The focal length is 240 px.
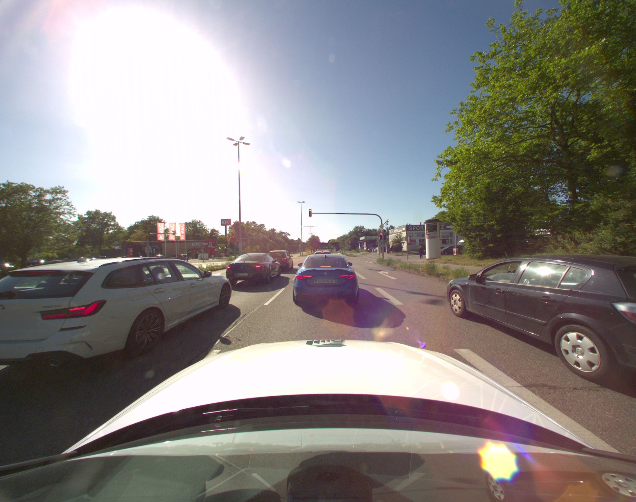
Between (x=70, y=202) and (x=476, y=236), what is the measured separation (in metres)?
36.3

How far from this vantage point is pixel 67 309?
2.78m

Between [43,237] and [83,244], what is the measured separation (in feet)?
231

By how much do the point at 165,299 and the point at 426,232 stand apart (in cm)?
2436

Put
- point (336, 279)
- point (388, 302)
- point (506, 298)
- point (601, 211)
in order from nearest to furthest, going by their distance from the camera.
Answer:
point (506, 298), point (336, 279), point (388, 302), point (601, 211)

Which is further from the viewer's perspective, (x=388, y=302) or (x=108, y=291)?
(x=388, y=302)

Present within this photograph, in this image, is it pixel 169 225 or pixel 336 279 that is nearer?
pixel 336 279

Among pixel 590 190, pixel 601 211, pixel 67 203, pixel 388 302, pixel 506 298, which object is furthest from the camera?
pixel 67 203

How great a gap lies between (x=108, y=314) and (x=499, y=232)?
59.7 ft

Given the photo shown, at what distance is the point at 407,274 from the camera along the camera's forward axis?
14588 millimetres

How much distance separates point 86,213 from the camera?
77.6m

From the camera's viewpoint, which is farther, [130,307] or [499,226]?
[499,226]

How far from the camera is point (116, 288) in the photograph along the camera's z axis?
3.32 m

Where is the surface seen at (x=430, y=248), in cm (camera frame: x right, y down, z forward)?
(1084, -12, 2389)

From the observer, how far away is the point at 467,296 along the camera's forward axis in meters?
5.06

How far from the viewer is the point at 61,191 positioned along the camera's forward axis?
76.9ft

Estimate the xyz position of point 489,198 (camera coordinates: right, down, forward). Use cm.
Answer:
(1081, -324, 1540)

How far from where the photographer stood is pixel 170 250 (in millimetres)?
71028

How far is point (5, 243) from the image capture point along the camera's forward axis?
19.7 m

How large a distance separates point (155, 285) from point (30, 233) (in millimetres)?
29185

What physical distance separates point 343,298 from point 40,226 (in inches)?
1196

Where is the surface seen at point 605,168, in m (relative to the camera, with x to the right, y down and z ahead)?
(13.84, -3.91, 11.64)

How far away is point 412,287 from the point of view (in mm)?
9686
